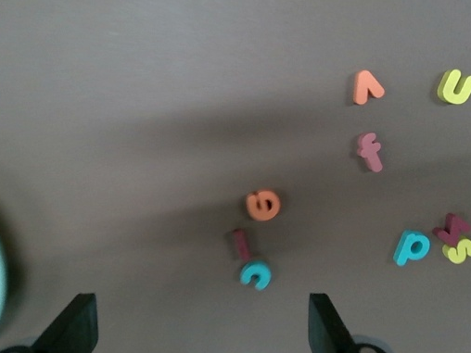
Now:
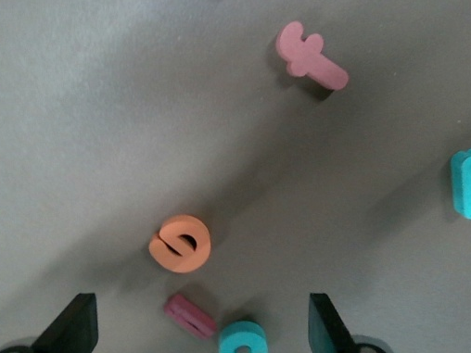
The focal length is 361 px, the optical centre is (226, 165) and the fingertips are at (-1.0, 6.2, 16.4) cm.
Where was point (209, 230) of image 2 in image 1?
[280, 206]
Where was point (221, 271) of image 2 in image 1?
[270, 228]
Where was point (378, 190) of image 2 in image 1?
[365, 229]
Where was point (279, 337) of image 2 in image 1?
[277, 278]
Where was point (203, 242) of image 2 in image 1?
[274, 209]
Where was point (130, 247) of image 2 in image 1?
[234, 196]
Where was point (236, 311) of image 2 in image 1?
[263, 254]
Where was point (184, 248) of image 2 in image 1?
[264, 207]
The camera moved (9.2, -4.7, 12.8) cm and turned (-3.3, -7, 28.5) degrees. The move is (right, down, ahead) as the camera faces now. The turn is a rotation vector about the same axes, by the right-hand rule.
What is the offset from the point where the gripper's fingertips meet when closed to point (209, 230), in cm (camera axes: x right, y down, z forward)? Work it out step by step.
In image 1: (280, 206)
Lens distortion: small
Corrected for the turn = (280, 206) rotated by (3.3, 7, -28.5) degrees = (333, 144)
Parallax in x = 333 - 209 = 124 px
Pixels from centre = 333 - 226 = 107 px
Depth = (focal length * move right - pixels from centre * move ahead) / parallax = (361 * 9.2 - 107 * 12.8) / 124 = (3321.2 - 1369.6) / 124 = 1951.6 / 124 = 15.7 cm
Right of the camera = (x - centre x) * depth / focal length = (209 - 226) * 15.7 / 361 = -0.7 cm
Down from the camera = (y - centre y) * depth / focal length = (230 - 165) * 15.7 / 361 = 2.8 cm
Offset = (right, down, depth) - fingertips = (-0.7, 2.8, 15.7) - (-1.0, 6.2, 16.4) = (0.3, -3.4, -0.7) cm
Between the fingers? no
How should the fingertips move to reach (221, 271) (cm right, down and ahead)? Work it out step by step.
In image 1: (270, 228)
Lens distortion: small
Corrected for the turn = (270, 228) rotated by (3.3, 7, -28.5) degrees = (334, 169)
Parallax in x = 334 - 221 = 113 px
Pixels from centre = 334 - 226 = 108 px
Depth = (focal length * move right - pixels from centre * move ahead) / parallax = (361 * 9.2 - 108 * 12.8) / 113 = (3321.2 - 1382.4) / 113 = 1938.8 / 113 = 17.2 cm
Right of the camera = (x - centre x) * depth / focal length = (221 - 226) * 17.2 / 361 = -0.2 cm
Down from the camera = (y - centre y) * depth / focal length = (271 - 165) * 17.2 / 361 = 5.1 cm
Offset = (right, down, depth) - fingertips = (-0.2, 5.1, 17.2) - (-1.0, 6.2, 16.4) = (0.8, -1.1, 0.8) cm
Between the fingers? maybe
